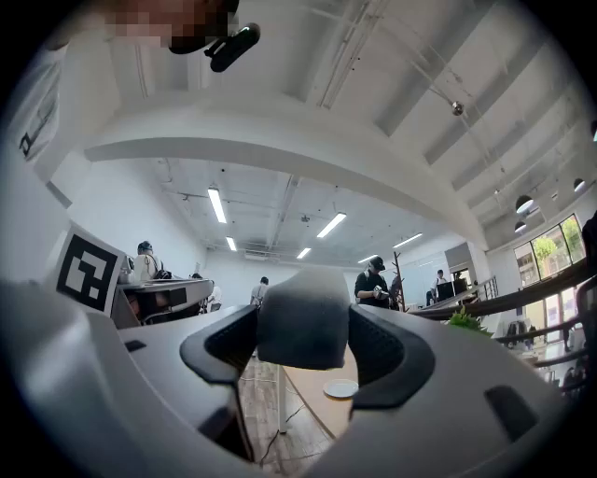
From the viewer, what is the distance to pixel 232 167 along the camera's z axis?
2.583 meters

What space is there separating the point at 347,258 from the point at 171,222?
25.137ft

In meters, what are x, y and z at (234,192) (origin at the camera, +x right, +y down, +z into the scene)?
(-1.652, -1.107, 3.246)

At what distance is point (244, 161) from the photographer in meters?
1.041

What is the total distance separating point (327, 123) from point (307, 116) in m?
0.263

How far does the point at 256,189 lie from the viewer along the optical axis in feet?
10.468

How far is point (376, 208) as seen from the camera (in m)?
3.979

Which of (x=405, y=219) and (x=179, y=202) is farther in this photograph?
(x=405, y=219)

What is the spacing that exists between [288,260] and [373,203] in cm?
448.2

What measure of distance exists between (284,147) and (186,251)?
16.916ft

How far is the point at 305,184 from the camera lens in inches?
128.54

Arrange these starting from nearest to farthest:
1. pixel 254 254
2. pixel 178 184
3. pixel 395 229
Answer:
pixel 178 184 → pixel 395 229 → pixel 254 254

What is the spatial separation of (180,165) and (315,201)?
11.235ft

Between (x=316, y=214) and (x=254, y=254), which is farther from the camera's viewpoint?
(x=254, y=254)

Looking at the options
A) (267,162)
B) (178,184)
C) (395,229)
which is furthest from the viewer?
(395,229)

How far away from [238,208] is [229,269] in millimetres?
3453

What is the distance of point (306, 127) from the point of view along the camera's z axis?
1237mm

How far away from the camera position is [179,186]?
2838mm

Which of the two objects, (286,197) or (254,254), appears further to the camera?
(254,254)

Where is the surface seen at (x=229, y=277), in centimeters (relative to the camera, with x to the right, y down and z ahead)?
(-322.9, 182.0, 581.9)

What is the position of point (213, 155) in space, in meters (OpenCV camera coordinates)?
(-0.727, -0.677, 0.964)

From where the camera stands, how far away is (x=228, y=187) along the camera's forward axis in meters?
3.069

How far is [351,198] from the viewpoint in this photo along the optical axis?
364.5cm
